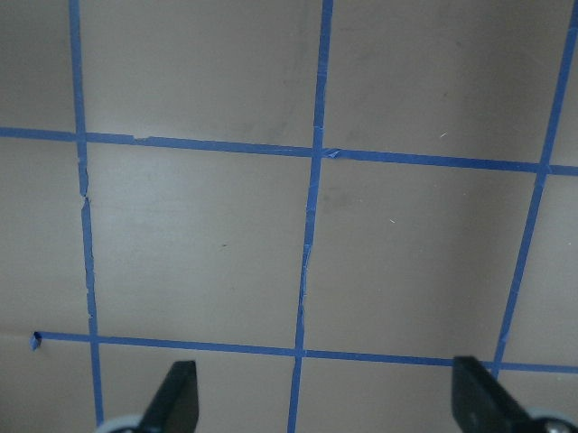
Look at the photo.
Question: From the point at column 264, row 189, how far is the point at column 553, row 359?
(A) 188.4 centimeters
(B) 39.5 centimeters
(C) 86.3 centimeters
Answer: B

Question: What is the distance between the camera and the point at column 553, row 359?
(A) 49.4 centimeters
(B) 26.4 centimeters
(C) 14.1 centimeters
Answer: A

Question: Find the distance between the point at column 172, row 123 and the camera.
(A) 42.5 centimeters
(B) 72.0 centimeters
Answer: A

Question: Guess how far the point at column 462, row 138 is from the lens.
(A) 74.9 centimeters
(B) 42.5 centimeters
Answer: B

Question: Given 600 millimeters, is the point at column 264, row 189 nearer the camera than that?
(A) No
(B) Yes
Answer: B

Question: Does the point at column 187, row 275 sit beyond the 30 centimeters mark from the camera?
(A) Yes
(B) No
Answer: A

